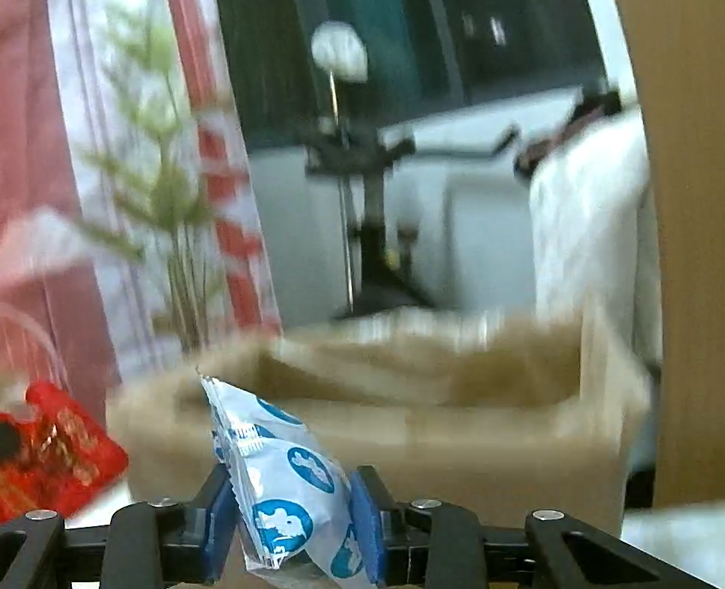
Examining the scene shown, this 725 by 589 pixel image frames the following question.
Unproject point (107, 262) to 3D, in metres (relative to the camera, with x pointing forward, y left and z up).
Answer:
(1.016, 0.497, 0.071)

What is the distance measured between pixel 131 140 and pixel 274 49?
3.162 ft

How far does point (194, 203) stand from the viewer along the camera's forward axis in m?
1.139

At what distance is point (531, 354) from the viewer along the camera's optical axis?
0.404 meters

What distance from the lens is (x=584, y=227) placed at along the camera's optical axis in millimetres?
752

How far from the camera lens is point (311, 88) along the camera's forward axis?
6.220 feet

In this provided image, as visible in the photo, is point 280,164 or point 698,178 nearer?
point 698,178

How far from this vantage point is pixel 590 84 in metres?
1.260

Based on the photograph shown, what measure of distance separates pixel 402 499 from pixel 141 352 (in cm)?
95.3

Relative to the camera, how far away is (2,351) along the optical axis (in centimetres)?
87.4

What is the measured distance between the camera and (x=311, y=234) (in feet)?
5.779

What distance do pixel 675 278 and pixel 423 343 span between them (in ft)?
1.082

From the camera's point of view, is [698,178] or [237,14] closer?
[698,178]

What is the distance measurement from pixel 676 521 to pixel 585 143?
57.8 centimetres

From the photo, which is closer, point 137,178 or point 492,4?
point 137,178

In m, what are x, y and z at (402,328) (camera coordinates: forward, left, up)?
(0.449, -0.033, -0.027)

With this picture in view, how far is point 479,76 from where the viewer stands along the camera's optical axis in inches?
59.30
